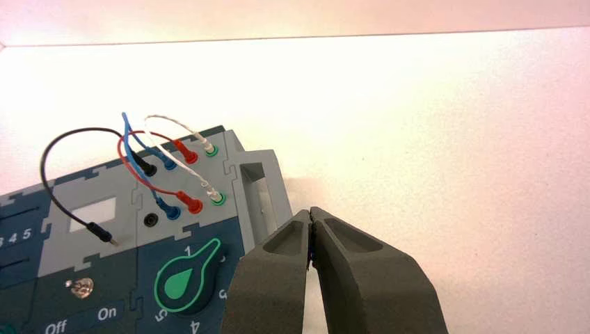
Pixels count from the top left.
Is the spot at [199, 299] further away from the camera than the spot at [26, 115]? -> No
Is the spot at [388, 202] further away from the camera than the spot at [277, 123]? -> No
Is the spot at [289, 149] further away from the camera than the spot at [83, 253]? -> Yes
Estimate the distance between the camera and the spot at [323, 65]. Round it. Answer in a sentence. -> The distance between the lens and the spot at [323, 65] is 46cm.
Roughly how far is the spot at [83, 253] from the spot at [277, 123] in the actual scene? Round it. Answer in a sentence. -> Between the spot at [83, 253] and the spot at [277, 123], the distance is 27cm.
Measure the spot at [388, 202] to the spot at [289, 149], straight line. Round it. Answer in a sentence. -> The spot at [388, 202] and the spot at [289, 149] are 14cm apart.
